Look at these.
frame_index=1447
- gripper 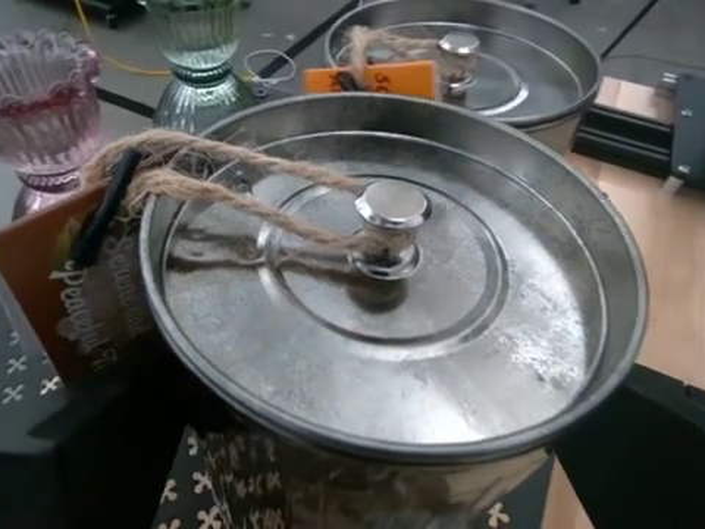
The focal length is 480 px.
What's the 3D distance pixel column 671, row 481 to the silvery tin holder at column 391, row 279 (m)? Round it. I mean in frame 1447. Approximately 0.05 meters.
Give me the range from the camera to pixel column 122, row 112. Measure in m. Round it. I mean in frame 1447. Approximately 1.92 meters.
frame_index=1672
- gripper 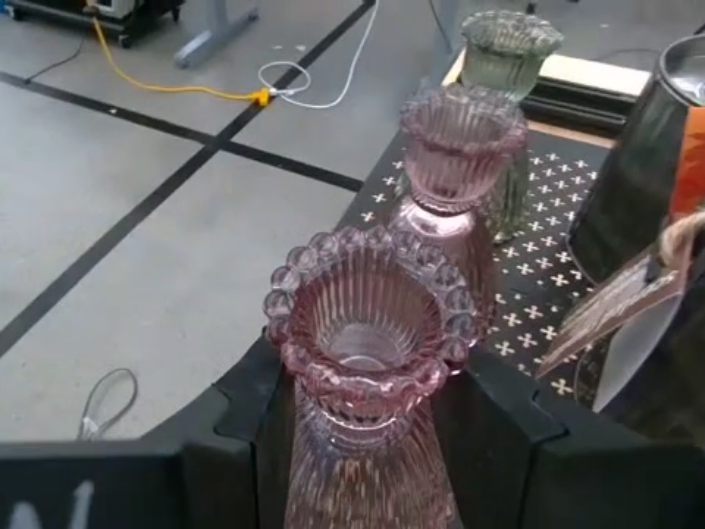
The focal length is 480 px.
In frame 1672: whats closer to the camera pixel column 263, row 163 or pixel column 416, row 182 Pixel column 416, row 182.
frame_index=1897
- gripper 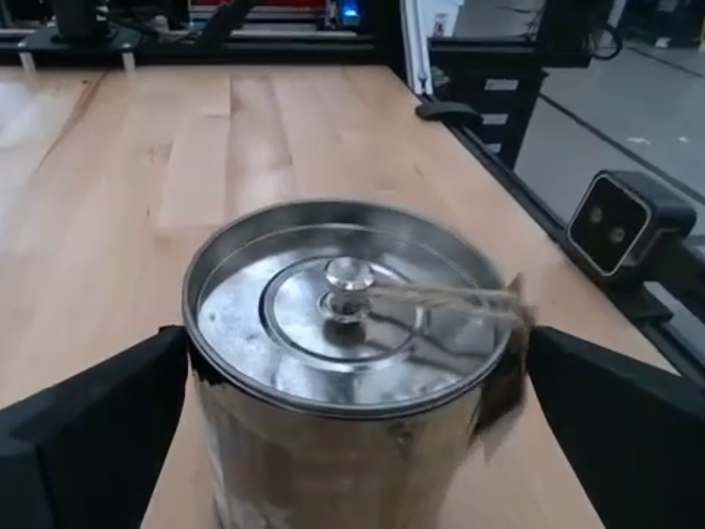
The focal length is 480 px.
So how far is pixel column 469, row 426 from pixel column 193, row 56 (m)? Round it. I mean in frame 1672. Approximately 2.60 meters.
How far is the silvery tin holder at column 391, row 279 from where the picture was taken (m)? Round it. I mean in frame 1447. Approximately 0.09 meters.
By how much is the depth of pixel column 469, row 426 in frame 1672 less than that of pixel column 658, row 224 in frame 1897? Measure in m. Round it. 0.15 meters.
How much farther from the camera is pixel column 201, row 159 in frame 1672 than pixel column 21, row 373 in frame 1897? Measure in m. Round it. 1.66 meters.
